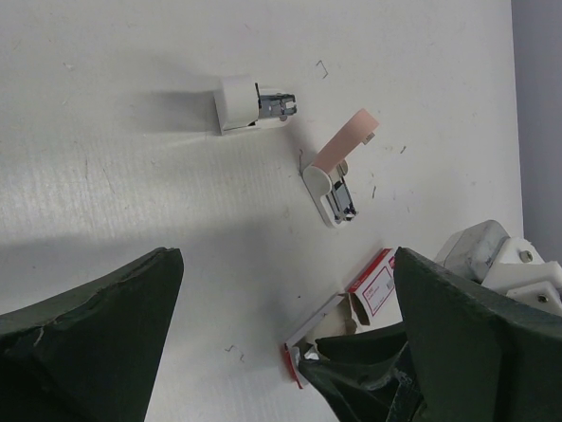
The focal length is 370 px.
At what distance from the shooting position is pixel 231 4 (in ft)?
0.809

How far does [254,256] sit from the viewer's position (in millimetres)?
263

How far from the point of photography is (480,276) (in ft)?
0.478

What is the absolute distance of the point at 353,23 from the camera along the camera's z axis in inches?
12.97

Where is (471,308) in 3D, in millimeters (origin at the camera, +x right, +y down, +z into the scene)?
(44, 23, 85)

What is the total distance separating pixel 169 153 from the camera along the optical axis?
22.0cm

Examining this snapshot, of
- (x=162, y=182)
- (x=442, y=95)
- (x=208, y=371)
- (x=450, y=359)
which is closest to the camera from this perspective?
(x=450, y=359)

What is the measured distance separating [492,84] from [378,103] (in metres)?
0.302

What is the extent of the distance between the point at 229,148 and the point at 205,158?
20 millimetres

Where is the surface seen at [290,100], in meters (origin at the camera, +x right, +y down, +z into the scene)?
(0.007, -0.076, 0.258)

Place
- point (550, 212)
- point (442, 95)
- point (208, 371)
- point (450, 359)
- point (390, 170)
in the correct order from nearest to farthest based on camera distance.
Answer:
point (450, 359) → point (208, 371) → point (390, 170) → point (442, 95) → point (550, 212)

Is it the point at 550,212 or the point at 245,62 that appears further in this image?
the point at 550,212

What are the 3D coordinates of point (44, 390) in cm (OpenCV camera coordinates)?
(-4.4, 3.4, 6.9)

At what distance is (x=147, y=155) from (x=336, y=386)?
0.189 m

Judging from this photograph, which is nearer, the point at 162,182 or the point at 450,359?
the point at 450,359

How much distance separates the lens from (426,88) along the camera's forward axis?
41.7 centimetres

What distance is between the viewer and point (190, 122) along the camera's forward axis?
0.229 meters

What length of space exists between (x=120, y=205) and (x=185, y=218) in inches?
1.54

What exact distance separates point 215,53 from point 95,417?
0.702 feet

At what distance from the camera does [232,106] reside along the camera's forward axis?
18.7 centimetres

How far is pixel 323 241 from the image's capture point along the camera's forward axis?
0.309 meters

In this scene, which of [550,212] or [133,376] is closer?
[133,376]

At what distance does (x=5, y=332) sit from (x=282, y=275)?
223 mm
